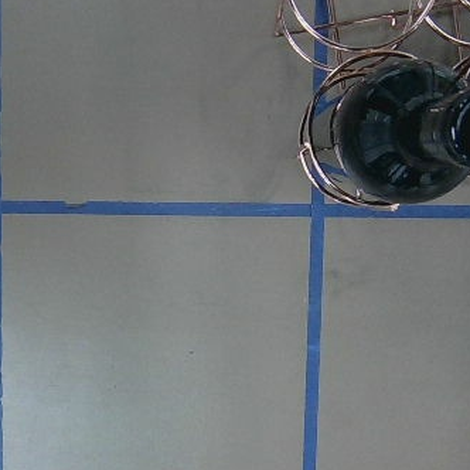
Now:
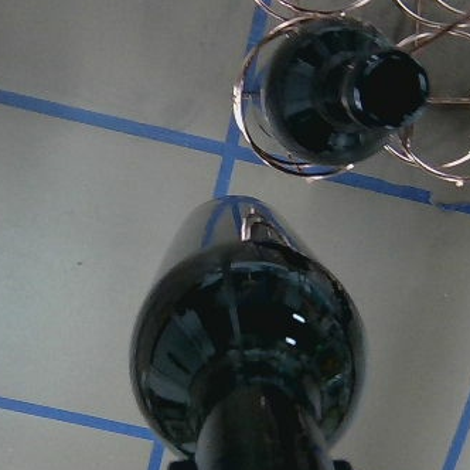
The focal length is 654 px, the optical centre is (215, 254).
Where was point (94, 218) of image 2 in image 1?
[197, 305]
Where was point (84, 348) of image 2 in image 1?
[211, 440]
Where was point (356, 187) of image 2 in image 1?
[450, 219]
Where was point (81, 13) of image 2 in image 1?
[152, 115]
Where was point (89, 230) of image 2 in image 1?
[195, 317]
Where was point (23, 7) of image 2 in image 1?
[98, 122]
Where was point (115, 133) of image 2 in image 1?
[203, 218]
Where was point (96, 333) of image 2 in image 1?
[221, 421]
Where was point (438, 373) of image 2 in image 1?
out of view
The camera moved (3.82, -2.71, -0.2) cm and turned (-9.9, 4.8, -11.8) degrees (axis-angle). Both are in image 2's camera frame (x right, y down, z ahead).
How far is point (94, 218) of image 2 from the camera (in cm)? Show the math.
Same point in image 1: (197, 305)
Lens distortion: small
Corrected for the turn = (197, 305) rotated by (9.9, -4.8, 11.8) degrees = (144, 182)
Shift in x = 144 - 94 = 50 px
Pixels from centre = 144 - 215 = -71 px
Depth = (focal length * move right - pixels from centre * move ahead) / shift = (654 * 3.82 - (-71) * (-0.2)) / 50 = (2498.28 - 14.2) / 50 = 2484.08 / 50 = 49.7 cm
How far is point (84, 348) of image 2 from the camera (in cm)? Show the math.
Same point in image 1: (211, 440)
Lens distortion: small
Corrected for the turn = (211, 440) rotated by (9.9, -4.8, 11.8) degrees = (132, 314)
Shift in x = 132 - 84 = 48 px
Pixels from centre = 132 - 215 = -83 px
Depth = (focal length * move right - pixels from centre * move ahead) / shift = (654 * 3.82 - (-83) * (-0.2)) / 48 = (2498.28 - 16.6) / 48 = 2481.68 / 48 = 51.7 cm
